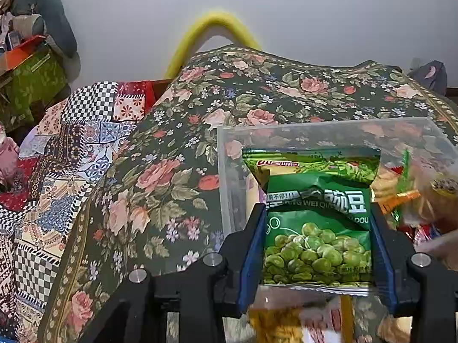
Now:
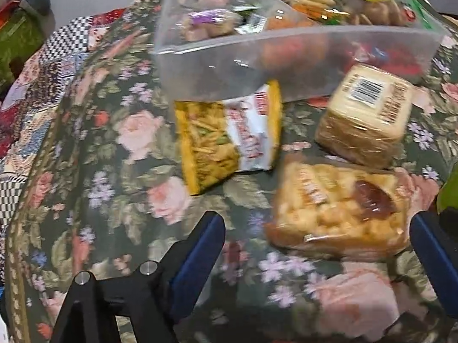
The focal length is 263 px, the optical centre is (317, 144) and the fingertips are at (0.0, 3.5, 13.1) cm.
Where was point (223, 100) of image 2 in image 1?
[299, 311]
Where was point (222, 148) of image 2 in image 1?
out of view
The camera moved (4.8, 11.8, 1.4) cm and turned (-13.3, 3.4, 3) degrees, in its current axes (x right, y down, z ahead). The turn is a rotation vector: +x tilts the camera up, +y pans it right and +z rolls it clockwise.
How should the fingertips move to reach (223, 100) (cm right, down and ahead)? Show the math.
Same point in image 1: (299, 311)
Lens distortion: too large to triangulate
Estimated depth ~ 18.0 cm
Right of the camera ~ -6.8 cm
Down from the camera ~ -3.2 cm
From the fingertips = (right, down, depth) - fingertips = (-6.8, -3.2, 18.0) - (0.0, 3.5, 13.1) = (-6.8, -6.7, 4.9) cm
Would the fingertips close on that exact spot? no
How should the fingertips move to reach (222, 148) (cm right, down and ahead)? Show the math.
Same point in image 1: out of view, so can't triangulate
Estimated depth ~ 16.7 cm
Right of the camera ~ -6.3 cm
Down from the camera ~ 0.3 cm
From the fingertips = (right, down, depth) - fingertips = (-6.3, 0.3, 16.7) - (0.0, 3.5, 13.1) = (-6.3, -3.2, 3.6) cm
Would the fingertips close on that exact spot? no
